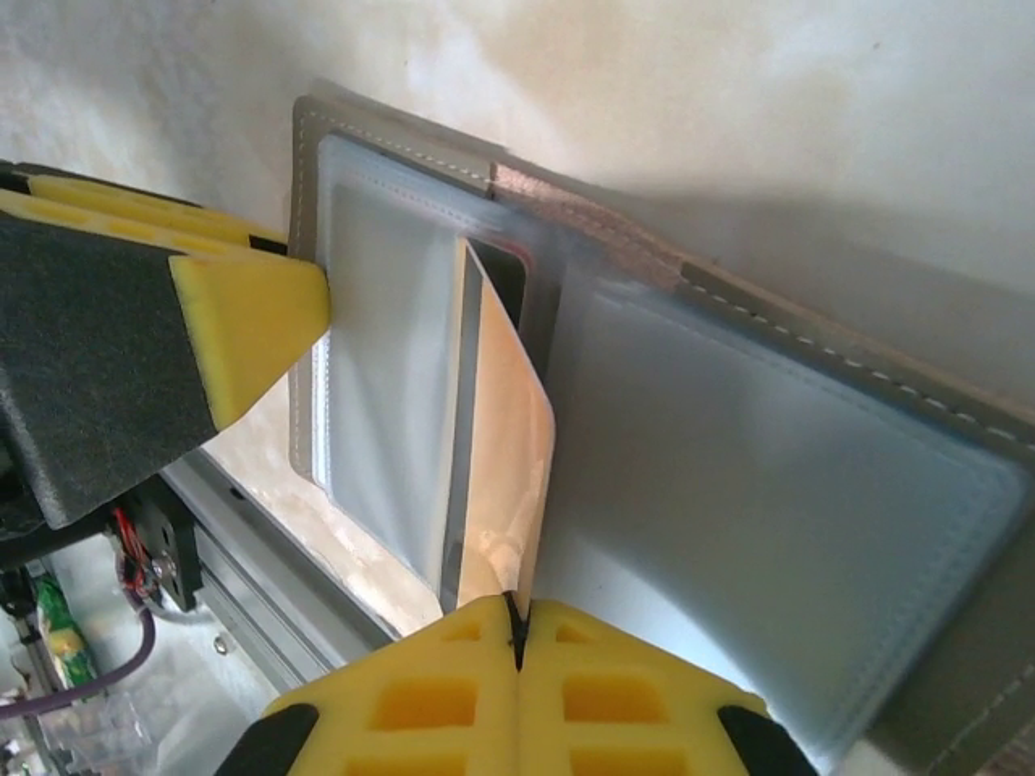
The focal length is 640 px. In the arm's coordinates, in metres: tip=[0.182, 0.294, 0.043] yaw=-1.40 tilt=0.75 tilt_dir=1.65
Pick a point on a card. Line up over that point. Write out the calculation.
Card: pixel (506, 453)
Going straight down, the gripper lands at: (619, 557)
Error right in the image ≈ -0.020 m
Error up in the image ≈ 0.016 m
Image right, in the arm's axes = (cos(yaw), sin(yaw)) = (cos(-1.40), sin(-1.40)) = (0.170, -0.985)
Image up, in the arm's axes = (-sin(yaw), cos(yaw)) = (0.985, 0.170)
Move = error right × image right + error up × image up = -0.020 × (0.170, -0.985) + 0.016 × (0.985, 0.170) = (0.012, 0.022) m
New position = tip + move = (0.182, 0.294) + (0.012, 0.022) = (0.194, 0.316) m
Length of the move = √(0.012² + 0.022²) = 0.025 m
Lined up before moving (within 0.02 m)? 0.025 ≥ 0.02, so no
